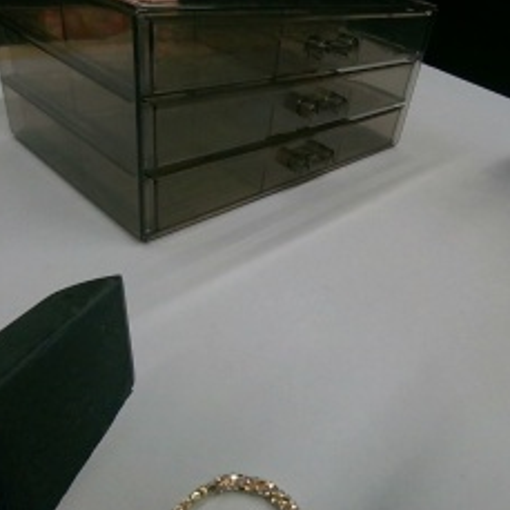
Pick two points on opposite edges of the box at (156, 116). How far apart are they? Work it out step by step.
Real size: about 26.2 cm
Endpoints: (10, 116), (404, 116)
Apparent size = 404 - 10 = 394 px
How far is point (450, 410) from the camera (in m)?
0.195
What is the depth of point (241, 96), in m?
0.234
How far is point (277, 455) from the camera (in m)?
0.165
